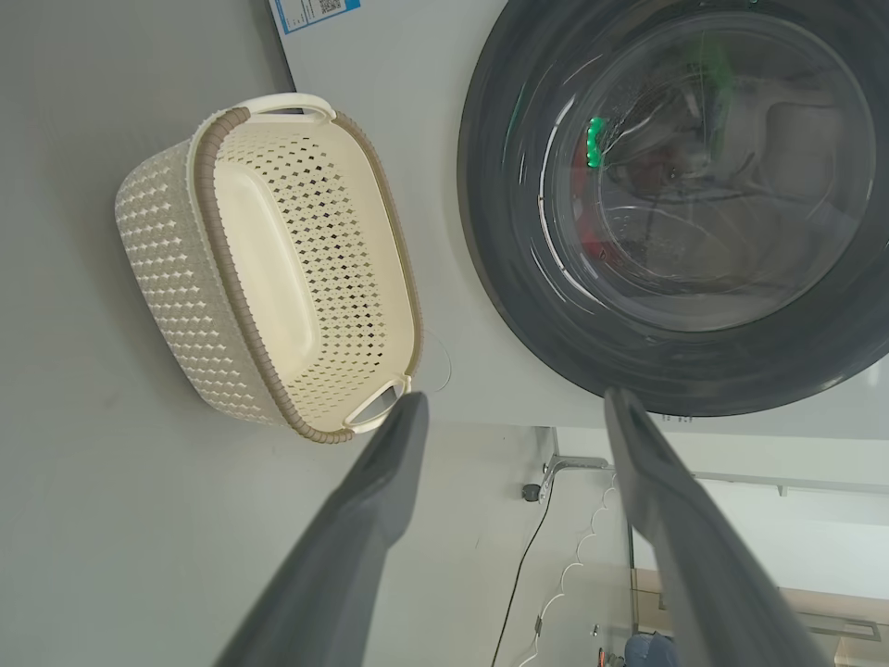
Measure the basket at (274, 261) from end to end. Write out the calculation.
Physical span ~ 28.4 cm
Opposite edges: (214, 116), (348, 438)
Apparent span = sqrt((348 - 214)**2 + (438 - 116)**2) = 349 px
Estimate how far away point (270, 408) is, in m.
0.346
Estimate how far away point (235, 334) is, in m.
0.318
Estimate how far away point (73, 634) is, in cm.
32.4
